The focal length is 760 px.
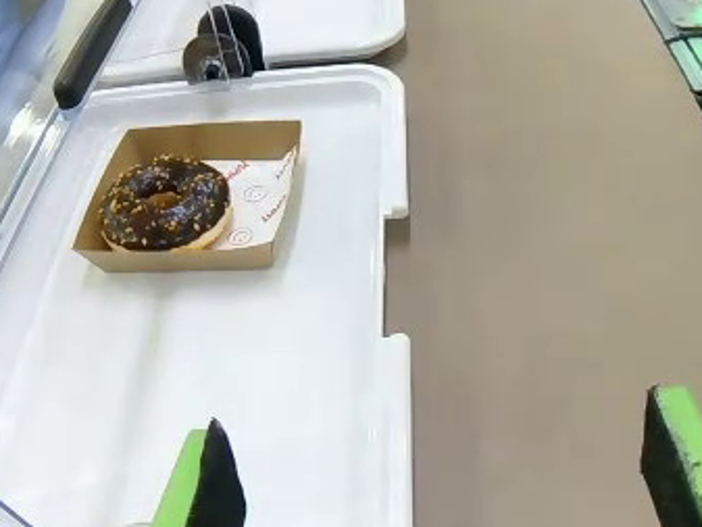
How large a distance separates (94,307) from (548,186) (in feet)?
1.065

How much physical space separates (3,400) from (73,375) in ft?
0.166

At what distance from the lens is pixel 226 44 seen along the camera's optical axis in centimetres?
58.4

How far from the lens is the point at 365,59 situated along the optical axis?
0.659 m

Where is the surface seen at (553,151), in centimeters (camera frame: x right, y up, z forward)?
(15.2, 8.3, 54.8)

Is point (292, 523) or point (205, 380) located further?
point (205, 380)

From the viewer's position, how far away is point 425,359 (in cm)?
43.6

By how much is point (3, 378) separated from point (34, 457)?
6.7 centimetres

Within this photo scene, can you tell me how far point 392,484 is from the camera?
35.8 cm

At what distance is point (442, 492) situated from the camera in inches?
14.83

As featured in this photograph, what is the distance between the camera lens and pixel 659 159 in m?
0.529

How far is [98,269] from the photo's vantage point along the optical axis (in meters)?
0.504

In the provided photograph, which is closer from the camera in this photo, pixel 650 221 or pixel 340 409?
pixel 340 409

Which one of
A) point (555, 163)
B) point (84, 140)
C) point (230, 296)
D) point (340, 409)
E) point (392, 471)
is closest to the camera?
point (392, 471)

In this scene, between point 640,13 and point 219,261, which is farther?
point 640,13

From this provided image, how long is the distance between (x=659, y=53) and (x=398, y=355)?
0.408 meters

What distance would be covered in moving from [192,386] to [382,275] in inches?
5.12

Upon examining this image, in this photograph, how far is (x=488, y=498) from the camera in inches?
14.59

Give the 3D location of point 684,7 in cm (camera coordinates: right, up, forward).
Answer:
(45.8, 34.6, 92.4)

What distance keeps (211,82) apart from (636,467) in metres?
0.442

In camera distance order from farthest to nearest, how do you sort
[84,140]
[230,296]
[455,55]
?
[455,55] → [84,140] → [230,296]

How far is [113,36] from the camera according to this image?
0.356 m

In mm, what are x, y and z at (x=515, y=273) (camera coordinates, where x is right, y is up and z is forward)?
(104, -7, 472)
